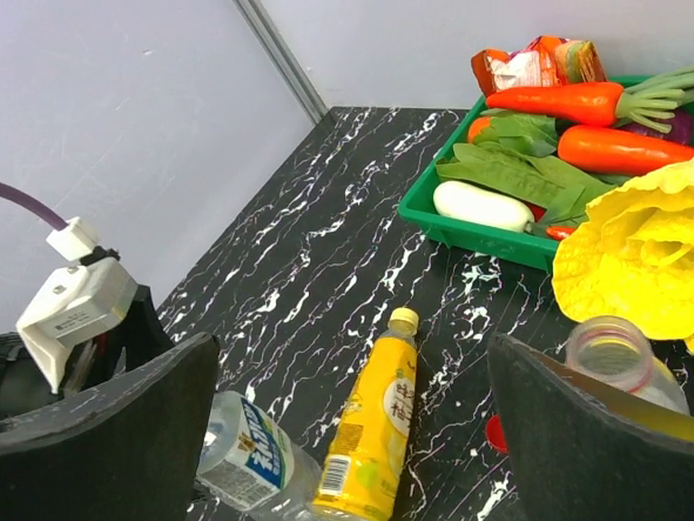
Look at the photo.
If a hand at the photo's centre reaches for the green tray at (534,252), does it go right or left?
Right.

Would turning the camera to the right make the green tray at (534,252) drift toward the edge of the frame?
No.

